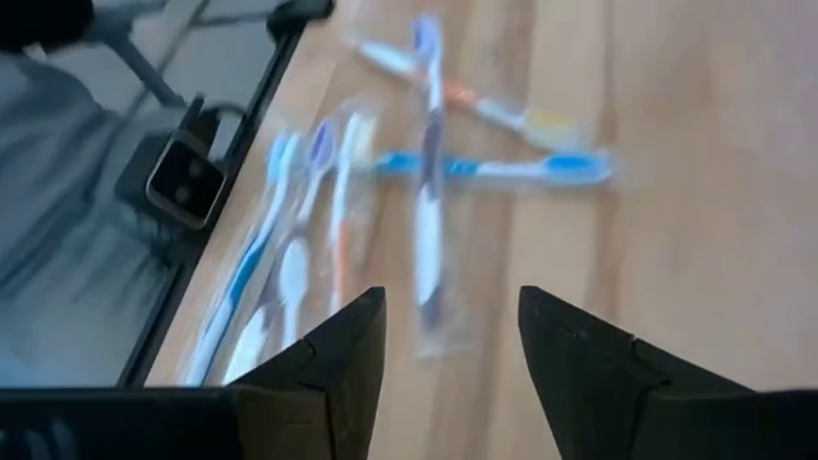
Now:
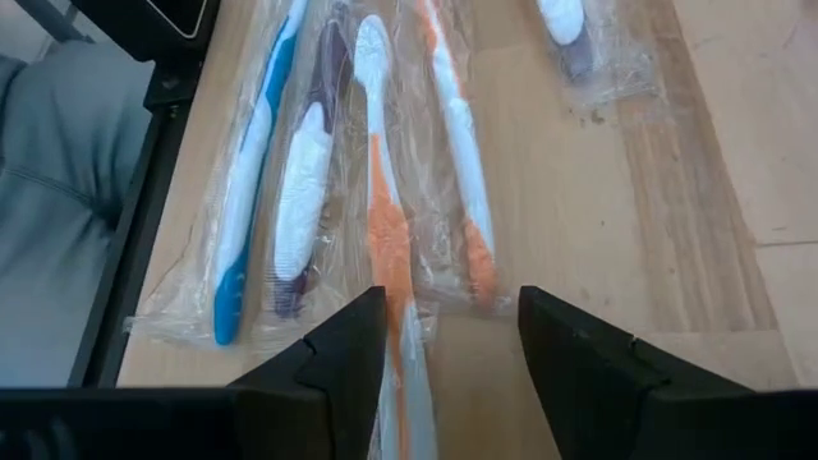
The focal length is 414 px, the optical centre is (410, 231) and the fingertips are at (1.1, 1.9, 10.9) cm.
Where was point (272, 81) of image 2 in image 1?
[236, 287]
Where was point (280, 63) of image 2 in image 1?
[242, 276]
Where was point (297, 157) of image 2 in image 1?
[243, 340]
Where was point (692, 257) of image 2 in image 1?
out of view
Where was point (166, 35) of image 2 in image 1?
[184, 227]
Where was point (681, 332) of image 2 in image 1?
out of view
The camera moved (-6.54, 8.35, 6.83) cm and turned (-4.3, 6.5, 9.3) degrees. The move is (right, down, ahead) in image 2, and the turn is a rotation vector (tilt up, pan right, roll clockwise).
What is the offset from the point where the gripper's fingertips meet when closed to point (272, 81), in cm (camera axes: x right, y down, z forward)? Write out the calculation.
In image 1: (236, 287)
Lens distortion: small
Without the rotation = (236, 287) rotated by (4.3, -6.5, -9.3) degrees = (190, 290)
Disparity in y = 290 − 81 = 209 px
Pixels from centre = 290 − 231 = 59 px
Depth = (focal length × move down − pixels from centre × move ahead) / disparity = (414 × 8.35 − 59 × 6.83) / 209 = (3456.9 − 402.97) / 209 = 3053.93 / 209 = 14.6 cm
Right of the camera = (x − centre x) × depth / focal length = (272 − 410) × 14.6 / 414 = -4.9 cm
Down from the camera = (y − centre y) × depth / focal length = (81 − 231) × 14.6 / 414 = -5.3 cm
From the fingertips = (right, down, depth) − fingertips = (-4.9, -5.3, 14.6) − (1.1, 1.9, 10.9) = (-6.0, -7.2, 3.7) cm
Between the fingers? no
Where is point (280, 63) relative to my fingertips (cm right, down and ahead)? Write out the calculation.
In image 1: (242, 276)
Lens distortion: small
Without the rotation = (242, 276) rotated by (4.3, -6.5, -9.3) degrees = (194, 278)
Disparity in y = 278 − 63 = 215 px
Pixels from centre = 278 − 231 = 47 px
Depth = (focal length × move down − pixels from centre × move ahead) / disparity = (414 × 8.35 − 47 × 6.83) / 215 = (3456.9 − 321.01) / 215 = 3135.89 / 215 = 14.6 cm
Right of the camera = (x − centre x) × depth / focal length = (280 − 410) × 14.6 / 414 = -4.6 cm
Down from the camera = (y − centre y) × depth / focal length = (63 − 231) × 14.6 / 414 = -5.9 cm
From the fingertips = (right, down, depth) − fingertips = (-4.6, -5.9, 14.6) − (1.1, 1.9, 10.9) = (-5.7, -7.8, 3.7) cm
Between the fingers? no
